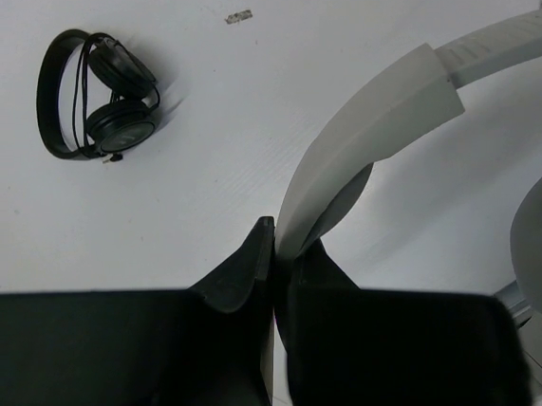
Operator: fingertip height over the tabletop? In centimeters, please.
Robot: 23.8
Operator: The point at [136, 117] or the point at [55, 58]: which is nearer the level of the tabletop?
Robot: point at [55, 58]
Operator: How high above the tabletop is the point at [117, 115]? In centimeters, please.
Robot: 5.6
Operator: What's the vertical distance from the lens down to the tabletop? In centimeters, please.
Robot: 38.1
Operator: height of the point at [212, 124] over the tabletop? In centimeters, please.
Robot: 0.0
